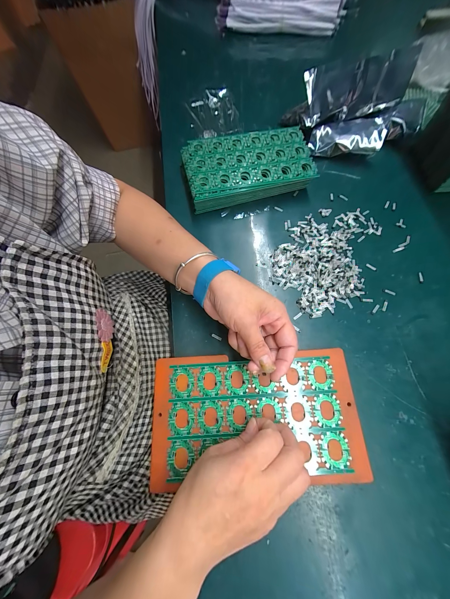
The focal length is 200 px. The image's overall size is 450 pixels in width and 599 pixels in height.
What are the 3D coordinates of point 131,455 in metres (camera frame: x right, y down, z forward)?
(-0.130, 0.217, 0.285)

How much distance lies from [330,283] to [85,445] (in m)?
0.349

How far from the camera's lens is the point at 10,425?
0.142 metres

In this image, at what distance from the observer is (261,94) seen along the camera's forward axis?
0.457 m

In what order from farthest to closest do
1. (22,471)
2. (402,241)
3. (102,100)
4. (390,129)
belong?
(102,100), (390,129), (402,241), (22,471)

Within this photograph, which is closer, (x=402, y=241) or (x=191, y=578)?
(x=191, y=578)

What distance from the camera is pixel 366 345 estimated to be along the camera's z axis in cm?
27.4

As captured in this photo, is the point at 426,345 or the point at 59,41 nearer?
the point at 426,345

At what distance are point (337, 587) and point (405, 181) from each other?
0.558m

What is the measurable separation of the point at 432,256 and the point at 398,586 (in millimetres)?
393

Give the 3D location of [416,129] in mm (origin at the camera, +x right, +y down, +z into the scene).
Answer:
(338, -301, 361)

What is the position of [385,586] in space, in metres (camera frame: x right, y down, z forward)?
(0.157, 0.281, 0.199)

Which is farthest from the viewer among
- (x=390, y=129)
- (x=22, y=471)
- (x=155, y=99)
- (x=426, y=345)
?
(x=155, y=99)

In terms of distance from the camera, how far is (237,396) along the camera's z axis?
0.808 ft

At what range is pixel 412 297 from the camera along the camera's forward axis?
291 mm

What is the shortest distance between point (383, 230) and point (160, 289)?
40.9 cm

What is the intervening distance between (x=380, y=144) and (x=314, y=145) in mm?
106

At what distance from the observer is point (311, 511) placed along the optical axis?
8.69 inches

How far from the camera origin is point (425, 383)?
0.256 m

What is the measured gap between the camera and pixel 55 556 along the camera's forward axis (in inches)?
15.47

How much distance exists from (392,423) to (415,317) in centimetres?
14.4

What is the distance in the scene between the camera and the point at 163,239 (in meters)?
0.258

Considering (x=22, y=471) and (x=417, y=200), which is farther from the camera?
(x=417, y=200)
